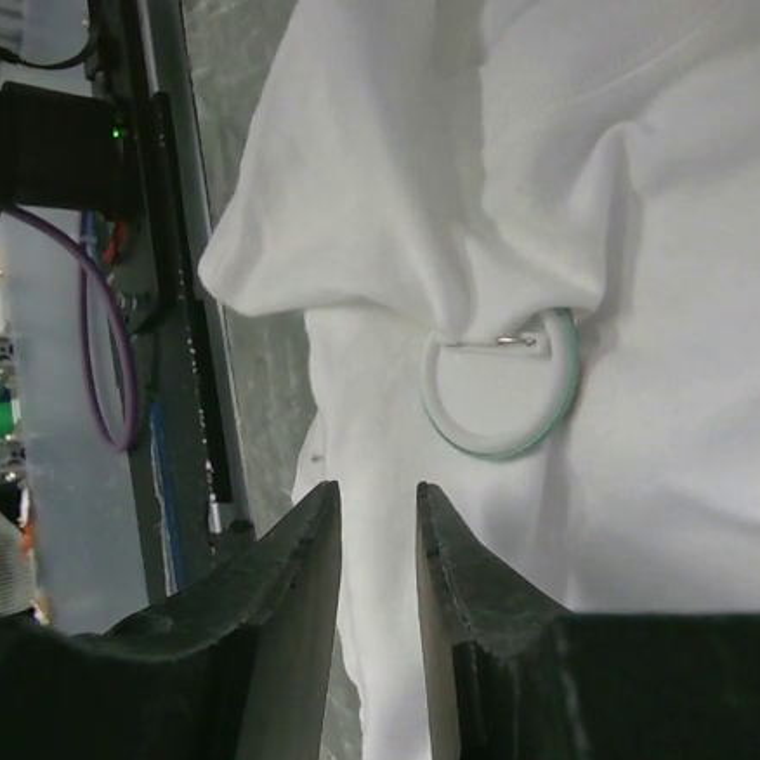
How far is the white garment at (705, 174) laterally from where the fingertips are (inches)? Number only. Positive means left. -2.5
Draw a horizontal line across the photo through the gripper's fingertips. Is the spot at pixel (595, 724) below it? yes
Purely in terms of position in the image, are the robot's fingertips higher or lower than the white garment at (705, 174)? lower
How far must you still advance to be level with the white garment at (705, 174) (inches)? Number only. 1.5
